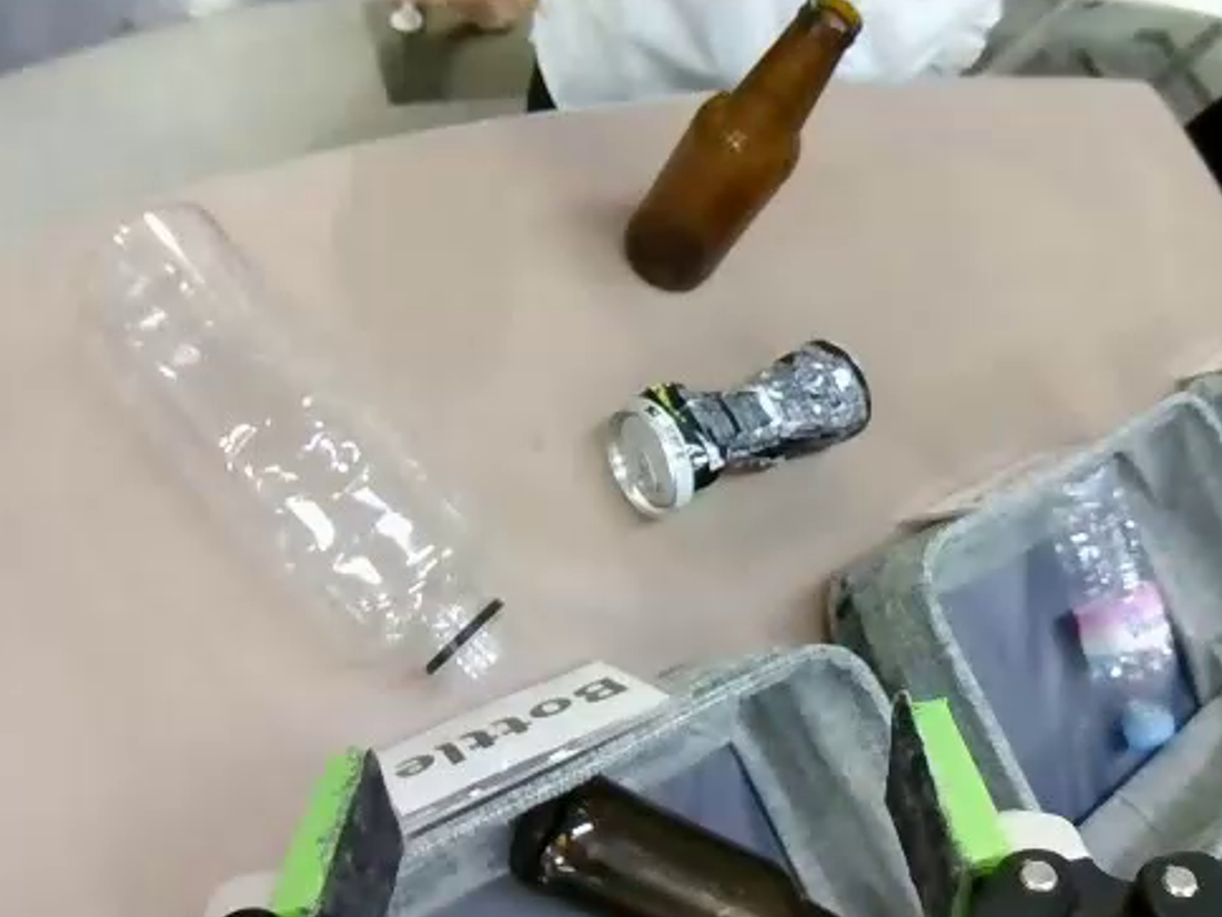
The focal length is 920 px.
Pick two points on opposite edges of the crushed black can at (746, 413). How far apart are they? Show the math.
Real size ~ 13.6 cm
Edge pixels: (613, 469), (860, 366)
Apparent size = sqrt((860 - 613)**2 + (469 - 366)**2) = 268 px
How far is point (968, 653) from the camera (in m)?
0.470
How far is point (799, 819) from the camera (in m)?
0.410
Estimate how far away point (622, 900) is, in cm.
33.8
